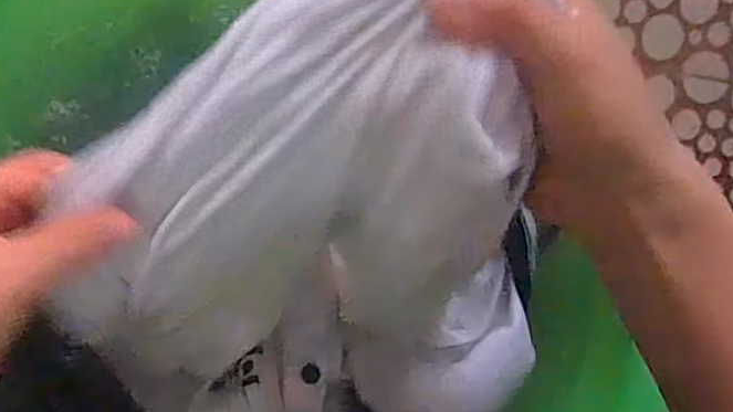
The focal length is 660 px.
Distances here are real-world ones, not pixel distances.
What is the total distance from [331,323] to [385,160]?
161mm

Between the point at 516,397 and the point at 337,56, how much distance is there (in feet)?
0.861

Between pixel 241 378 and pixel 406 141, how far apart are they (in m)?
0.205

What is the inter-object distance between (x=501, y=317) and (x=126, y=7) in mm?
281

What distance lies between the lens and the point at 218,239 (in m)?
0.278

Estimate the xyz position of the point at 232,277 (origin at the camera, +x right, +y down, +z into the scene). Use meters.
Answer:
(-0.062, 0.034, 0.300)

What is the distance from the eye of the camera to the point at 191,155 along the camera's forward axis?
255 mm

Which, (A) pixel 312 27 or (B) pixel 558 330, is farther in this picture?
(B) pixel 558 330

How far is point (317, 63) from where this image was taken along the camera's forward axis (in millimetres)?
252

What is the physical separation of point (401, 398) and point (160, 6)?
269 mm

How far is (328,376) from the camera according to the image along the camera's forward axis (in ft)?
1.277

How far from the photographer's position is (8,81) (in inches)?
14.66

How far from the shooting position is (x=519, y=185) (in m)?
0.273

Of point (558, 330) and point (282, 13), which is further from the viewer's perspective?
point (558, 330)

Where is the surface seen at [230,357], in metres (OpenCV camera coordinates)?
(-0.082, 0.091, 0.385)

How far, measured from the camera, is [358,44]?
0.250 metres

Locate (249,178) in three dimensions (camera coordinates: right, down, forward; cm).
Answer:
(-4.8, -1.0, 26.5)

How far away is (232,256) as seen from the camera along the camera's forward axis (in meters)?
0.289

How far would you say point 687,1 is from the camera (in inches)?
22.51

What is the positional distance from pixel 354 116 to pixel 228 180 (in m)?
0.056
